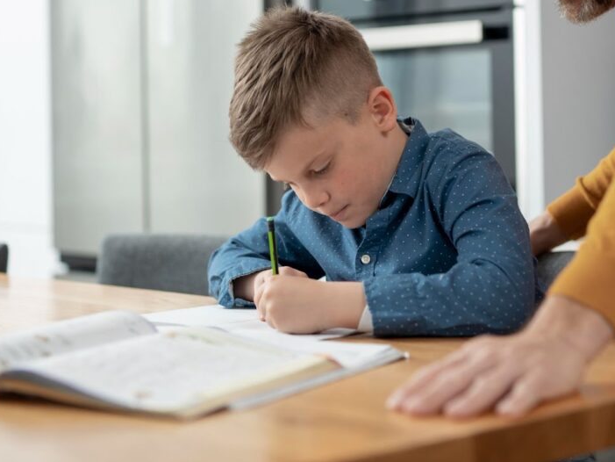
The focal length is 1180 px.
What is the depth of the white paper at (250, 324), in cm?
125.5
